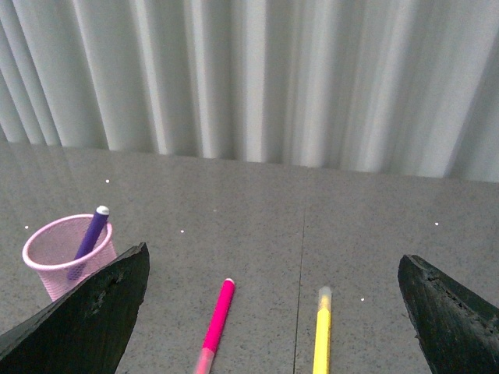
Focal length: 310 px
Turning the camera which way, left or right, would fail to move the cup toward the centre of the frame?
Answer: right
From the camera's angle, does the pink pen seen at (218, 315) head right if it's pushed away from the purple pen seen at (92, 232)?
Answer: yes
If a cloth were dragged sideways across the view toward the right, which would be the final one it met, the cup or the pink pen seen at (218, 315)?
Answer: the pink pen
Suppose the image is mirrored across its horizontal midline. Is the purple pen seen at (92, 232) then left or right of centre?
Answer: left
